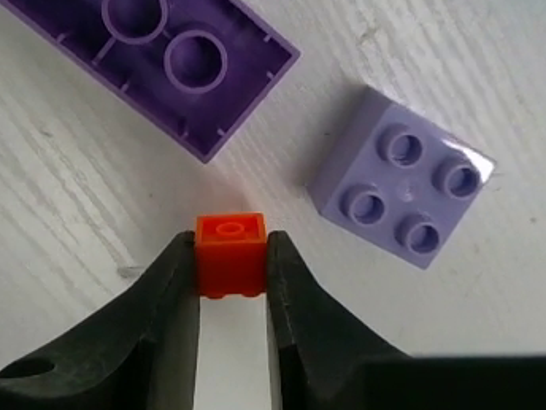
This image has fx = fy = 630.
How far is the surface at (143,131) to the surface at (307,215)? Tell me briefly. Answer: ~4.8cm
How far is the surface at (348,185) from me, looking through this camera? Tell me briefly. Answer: Around 14.6cm.
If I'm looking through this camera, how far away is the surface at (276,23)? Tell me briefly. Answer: I'd estimate 14.9cm.
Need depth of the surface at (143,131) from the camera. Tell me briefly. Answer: It's roughly 15.4cm from the lens.
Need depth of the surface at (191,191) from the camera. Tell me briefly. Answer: 16.1cm from the camera.
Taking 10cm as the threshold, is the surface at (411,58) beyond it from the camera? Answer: Yes.
